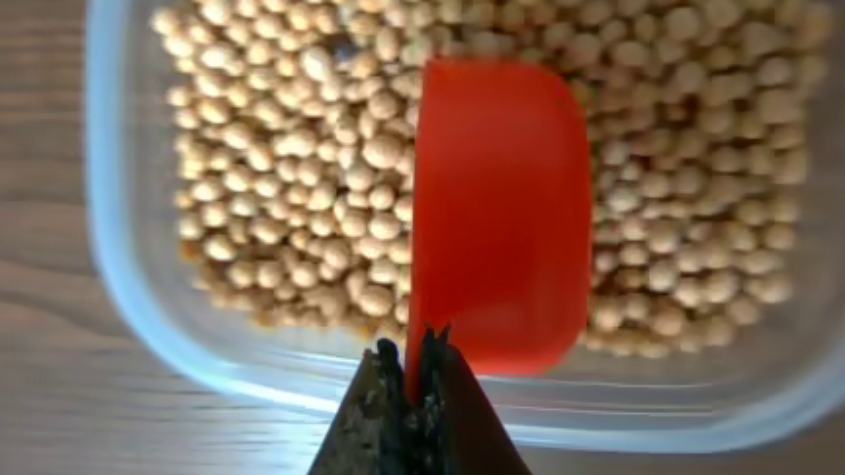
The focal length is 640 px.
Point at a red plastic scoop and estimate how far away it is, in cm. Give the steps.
Position in the image: (501, 227)
Edges: (495, 372), (510, 64)
Size in the image = √((510 − 495)² + (372 − 64)²) = 308 px
Physical size ≈ 5.6 cm
Distance from the camera = focal length × physical size ÷ size in the image = 640 × 5.6 ÷ 308 = 11.6 cm
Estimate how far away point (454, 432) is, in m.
0.068
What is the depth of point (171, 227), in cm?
14.3
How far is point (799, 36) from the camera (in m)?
0.125
